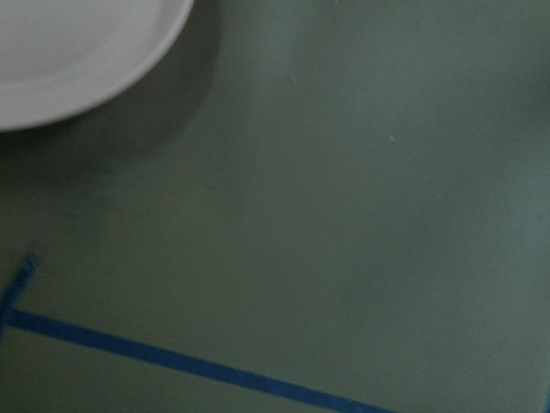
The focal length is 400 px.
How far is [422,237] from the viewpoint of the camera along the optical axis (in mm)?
296

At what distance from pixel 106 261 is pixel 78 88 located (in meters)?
0.098

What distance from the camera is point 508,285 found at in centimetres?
31.7

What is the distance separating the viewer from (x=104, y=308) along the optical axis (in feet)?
0.760

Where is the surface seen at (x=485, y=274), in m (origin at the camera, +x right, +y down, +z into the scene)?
(0.163, 0.051, 0.311)

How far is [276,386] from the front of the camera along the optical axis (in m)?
0.258

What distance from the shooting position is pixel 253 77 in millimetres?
265

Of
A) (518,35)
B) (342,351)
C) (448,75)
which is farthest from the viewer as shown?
(518,35)

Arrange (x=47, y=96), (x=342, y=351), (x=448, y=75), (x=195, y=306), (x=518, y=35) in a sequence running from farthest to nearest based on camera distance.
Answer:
(x=518, y=35), (x=448, y=75), (x=342, y=351), (x=195, y=306), (x=47, y=96)

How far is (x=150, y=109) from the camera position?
0.245 metres

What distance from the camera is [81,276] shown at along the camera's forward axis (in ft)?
0.751

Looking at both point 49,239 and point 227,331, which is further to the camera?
point 227,331

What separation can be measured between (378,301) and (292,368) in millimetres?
76

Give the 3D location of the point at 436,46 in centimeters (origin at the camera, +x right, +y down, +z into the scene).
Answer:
(12.5, -12.7, 31.0)

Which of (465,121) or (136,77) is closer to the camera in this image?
(136,77)

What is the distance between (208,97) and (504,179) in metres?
0.241

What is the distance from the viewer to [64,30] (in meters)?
0.232

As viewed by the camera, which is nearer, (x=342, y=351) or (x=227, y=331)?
(x=227, y=331)

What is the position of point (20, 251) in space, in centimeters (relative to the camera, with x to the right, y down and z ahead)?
(-14.2, 2.4, 22.1)

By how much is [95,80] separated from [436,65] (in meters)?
0.244

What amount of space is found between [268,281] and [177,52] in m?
0.157

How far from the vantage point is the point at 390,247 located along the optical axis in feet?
0.944

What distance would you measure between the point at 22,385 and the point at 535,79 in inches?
17.01
